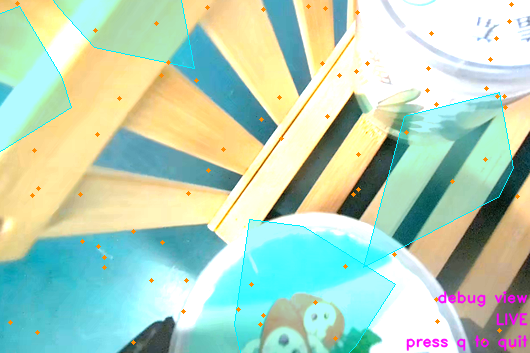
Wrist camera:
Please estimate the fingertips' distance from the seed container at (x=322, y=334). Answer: approximately 2.6 centimetres
